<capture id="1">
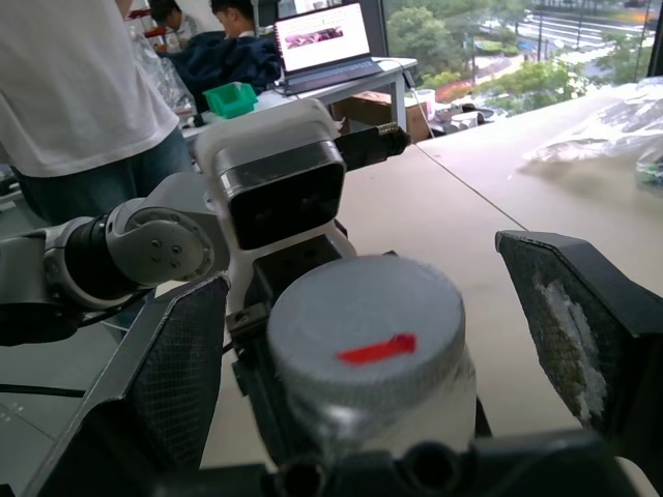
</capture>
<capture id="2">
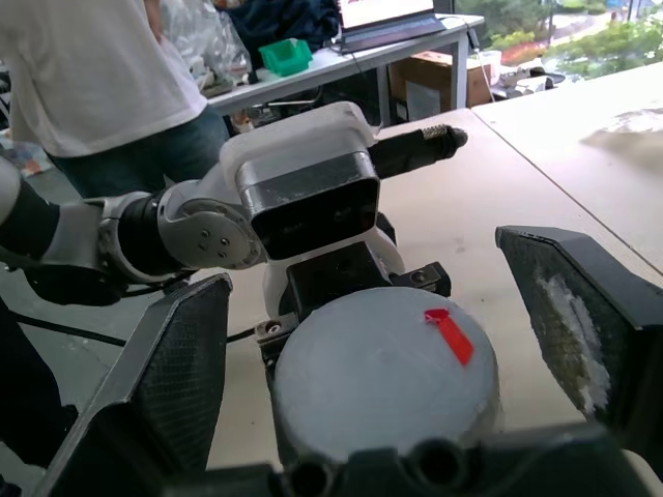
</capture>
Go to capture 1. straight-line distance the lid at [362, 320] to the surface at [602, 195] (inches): 17.4
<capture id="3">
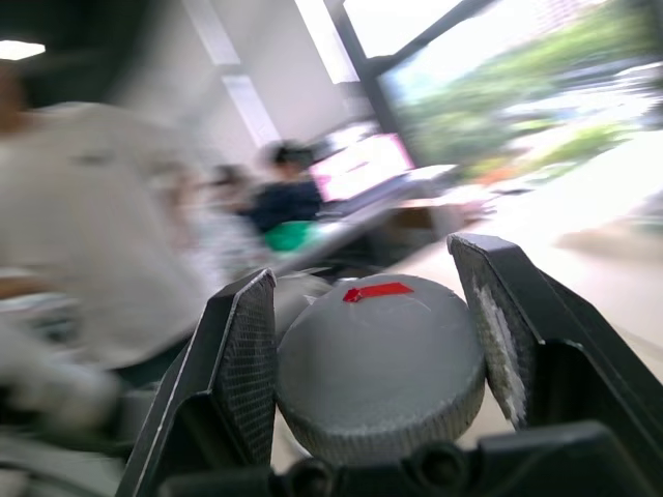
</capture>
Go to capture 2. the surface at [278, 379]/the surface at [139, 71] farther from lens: surface at [139, 71]
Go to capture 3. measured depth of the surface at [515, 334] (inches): 2.6
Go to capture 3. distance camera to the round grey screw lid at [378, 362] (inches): 3.4
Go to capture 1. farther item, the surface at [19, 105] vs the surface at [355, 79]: surface at [355, 79]
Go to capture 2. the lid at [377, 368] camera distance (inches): 3.3
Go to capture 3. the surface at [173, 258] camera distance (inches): 43.2
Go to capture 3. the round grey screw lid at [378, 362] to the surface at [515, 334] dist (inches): 1.2
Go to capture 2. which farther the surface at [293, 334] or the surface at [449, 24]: surface at [449, 24]
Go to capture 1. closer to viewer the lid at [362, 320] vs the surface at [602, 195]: lid at [362, 320]
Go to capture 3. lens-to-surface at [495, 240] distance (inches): 3.3
